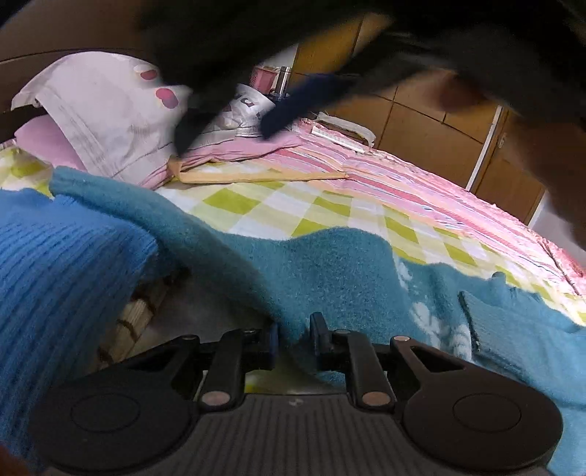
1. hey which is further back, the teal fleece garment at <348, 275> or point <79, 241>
the teal fleece garment at <348, 275>
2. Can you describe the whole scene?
A teal garment lies across a bed covered by a green and white checked sheet, with a black two-jawed gripper in the foreground and blue fabric at the left. Pink and white patterned bedding is piled farther back, in front of brown panels. A large, dark, out-of-focus shape covers much of the top of the view.
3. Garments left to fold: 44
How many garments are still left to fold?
There are 44 garments left to fold.
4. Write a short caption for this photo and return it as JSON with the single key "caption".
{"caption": "A gripper reaching toward a teal garment on a bed"}
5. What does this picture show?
A black gripper is close to a teal garment lying on a bed with a checked sheet, with a blurry dark shape overhead.
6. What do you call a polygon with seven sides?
A heptagon
